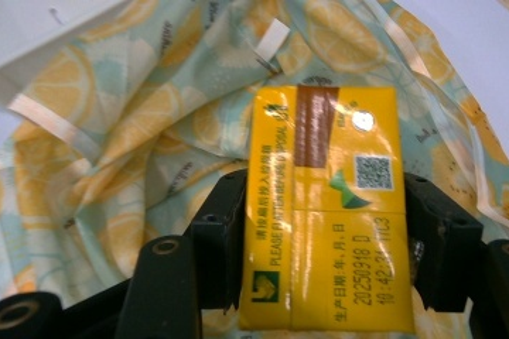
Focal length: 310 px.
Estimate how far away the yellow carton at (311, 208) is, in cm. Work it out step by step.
Physical size ~ 3.9 cm
Opposite edges: (248, 207), (403, 210)
Apparent size = sqrt((403 - 248)**2 + (210 - 207)**2) = 155 px
Depth = focal length * physical size / apparent size = 310 * 3.9 / 155 = 7.8 cm
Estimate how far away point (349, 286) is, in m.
0.072
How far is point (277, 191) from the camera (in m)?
0.079
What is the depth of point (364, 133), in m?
0.083
